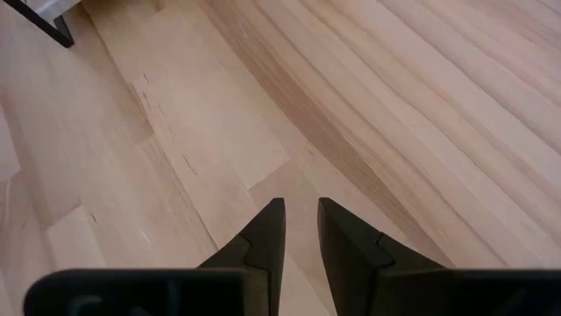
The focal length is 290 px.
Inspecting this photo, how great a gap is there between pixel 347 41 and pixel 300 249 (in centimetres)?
19.5

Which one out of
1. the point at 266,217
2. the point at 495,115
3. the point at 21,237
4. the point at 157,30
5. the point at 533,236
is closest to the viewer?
the point at 266,217

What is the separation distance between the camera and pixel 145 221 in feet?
0.819

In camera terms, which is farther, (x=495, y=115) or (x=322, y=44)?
(x=322, y=44)

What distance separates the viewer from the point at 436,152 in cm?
22.6

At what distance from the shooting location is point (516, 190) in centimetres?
20.9

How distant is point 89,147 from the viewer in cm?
28.4

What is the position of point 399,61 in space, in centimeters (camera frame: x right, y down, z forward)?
(11.0, -9.0, 25.6)

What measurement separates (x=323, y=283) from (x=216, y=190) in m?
0.114

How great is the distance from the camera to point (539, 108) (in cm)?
22.4

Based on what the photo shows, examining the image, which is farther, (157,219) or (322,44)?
(322,44)

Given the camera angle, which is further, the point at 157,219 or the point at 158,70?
the point at 158,70

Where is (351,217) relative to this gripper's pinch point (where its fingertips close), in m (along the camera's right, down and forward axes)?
(0.011, -0.001, -0.024)

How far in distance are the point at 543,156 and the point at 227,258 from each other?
26.1 centimetres

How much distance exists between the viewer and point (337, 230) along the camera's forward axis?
0.274 feet

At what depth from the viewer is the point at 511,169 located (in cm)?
21.3

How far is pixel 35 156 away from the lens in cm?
29.2

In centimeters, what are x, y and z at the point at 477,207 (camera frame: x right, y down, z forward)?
(14.8, 3.5, 21.0)

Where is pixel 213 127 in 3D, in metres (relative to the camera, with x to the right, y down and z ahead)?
(-0.060, -0.031, 0.266)

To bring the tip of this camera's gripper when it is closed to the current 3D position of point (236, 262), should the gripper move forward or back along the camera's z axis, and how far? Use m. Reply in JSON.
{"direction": "back", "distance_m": 0.050}

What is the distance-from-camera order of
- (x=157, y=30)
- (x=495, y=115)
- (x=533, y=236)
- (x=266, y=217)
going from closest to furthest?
(x=266, y=217) < (x=533, y=236) < (x=495, y=115) < (x=157, y=30)

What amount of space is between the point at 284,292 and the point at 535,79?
0.872 ft

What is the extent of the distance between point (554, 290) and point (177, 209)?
0.812ft

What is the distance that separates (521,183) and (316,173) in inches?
5.99

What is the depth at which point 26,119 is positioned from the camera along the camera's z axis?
1.015ft

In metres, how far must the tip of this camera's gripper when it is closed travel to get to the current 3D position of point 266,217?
0.027

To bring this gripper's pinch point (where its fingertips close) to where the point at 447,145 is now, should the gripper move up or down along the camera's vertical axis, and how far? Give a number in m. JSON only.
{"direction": "up", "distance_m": 0.031}
